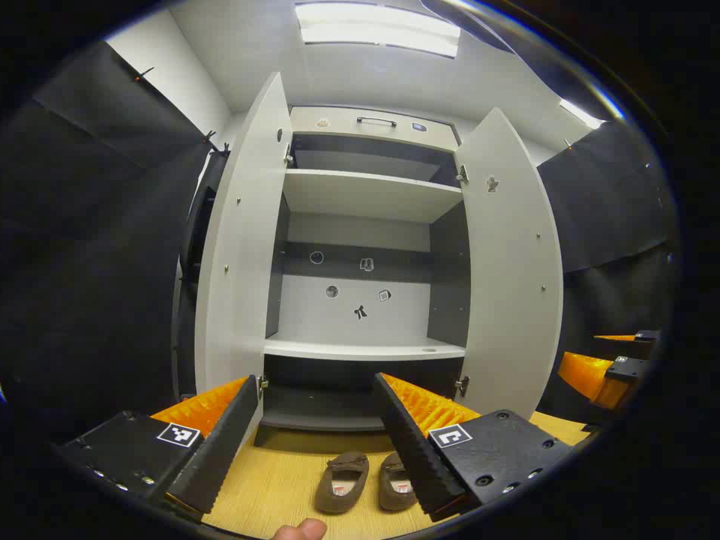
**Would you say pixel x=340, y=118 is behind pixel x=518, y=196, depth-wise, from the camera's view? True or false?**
true

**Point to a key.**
No key in view, so I can't say.

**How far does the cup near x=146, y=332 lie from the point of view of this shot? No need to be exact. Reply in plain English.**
The camera can't see the cup from here.

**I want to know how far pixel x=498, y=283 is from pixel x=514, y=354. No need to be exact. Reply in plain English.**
It's about 17 centimetres.

